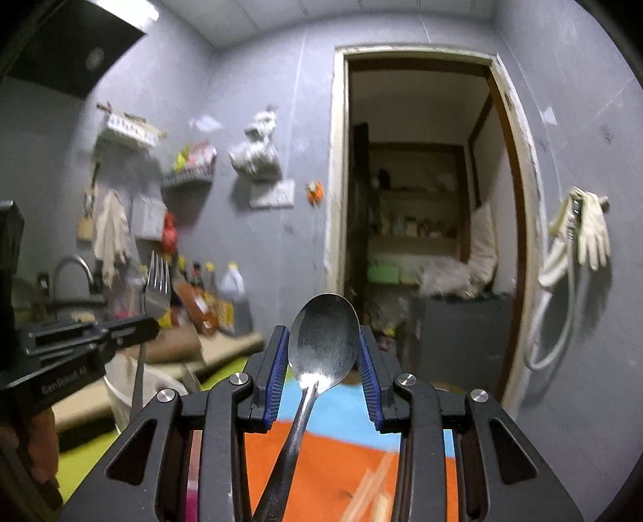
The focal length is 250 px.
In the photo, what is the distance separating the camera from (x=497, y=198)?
1173 millimetres

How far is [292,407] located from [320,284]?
0.462 m

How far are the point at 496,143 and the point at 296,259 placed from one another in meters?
1.384

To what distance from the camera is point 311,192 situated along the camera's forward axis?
2.564 ft

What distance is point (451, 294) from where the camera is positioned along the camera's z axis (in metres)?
1.091

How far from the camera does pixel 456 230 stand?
1.809 metres

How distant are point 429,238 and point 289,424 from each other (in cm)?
188.4

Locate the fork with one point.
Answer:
[156, 285]

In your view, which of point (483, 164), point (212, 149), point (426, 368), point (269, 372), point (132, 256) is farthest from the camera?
point (483, 164)

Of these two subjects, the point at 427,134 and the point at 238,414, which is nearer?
the point at 238,414

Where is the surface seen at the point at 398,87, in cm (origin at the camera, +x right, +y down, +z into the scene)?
(58.0, -131.3, 137.0)

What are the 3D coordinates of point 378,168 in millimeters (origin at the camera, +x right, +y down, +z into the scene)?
(521, -871, 2005)

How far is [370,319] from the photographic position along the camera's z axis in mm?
1834

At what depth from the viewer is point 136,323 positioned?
0.144 metres

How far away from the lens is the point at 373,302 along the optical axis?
197.6 cm

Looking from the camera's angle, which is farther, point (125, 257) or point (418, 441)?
point (125, 257)

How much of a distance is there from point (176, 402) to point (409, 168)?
7.355 ft

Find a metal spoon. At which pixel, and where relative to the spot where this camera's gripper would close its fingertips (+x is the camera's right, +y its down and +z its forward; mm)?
(323, 341), offset (1, -4, -22)

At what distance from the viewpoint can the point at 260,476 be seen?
0.222 metres
